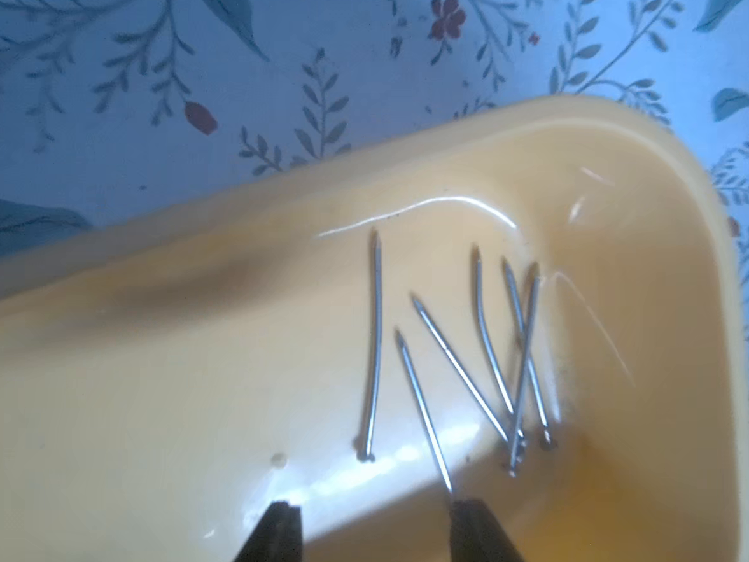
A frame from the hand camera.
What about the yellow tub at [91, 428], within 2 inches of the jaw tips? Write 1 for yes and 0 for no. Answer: 0
